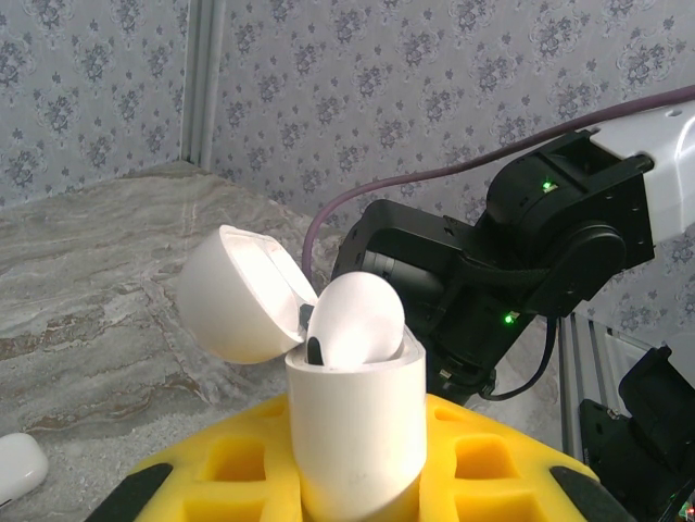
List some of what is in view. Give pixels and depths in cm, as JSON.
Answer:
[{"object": "white charging case", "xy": [353, 424], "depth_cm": 5.6}]

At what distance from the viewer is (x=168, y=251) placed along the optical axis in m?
0.542

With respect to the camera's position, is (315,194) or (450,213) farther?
(315,194)

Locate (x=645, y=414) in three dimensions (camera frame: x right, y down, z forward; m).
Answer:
(0.233, 0.119, 0.327)

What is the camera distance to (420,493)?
0.056m

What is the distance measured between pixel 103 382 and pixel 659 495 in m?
0.472

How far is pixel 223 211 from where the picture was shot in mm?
665

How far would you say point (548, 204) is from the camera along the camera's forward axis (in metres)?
0.198

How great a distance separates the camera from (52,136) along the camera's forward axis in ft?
1.869

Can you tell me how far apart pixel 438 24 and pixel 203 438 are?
26.23 inches

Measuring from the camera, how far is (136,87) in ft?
2.170

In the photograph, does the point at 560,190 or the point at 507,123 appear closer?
the point at 560,190

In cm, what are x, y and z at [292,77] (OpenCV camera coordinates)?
(-8.9, -31.1, 72.0)

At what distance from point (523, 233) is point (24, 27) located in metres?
0.595

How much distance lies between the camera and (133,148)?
0.706m

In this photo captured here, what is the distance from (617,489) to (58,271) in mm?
586

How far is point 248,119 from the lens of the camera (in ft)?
2.574

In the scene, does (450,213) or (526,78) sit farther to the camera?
(450,213)
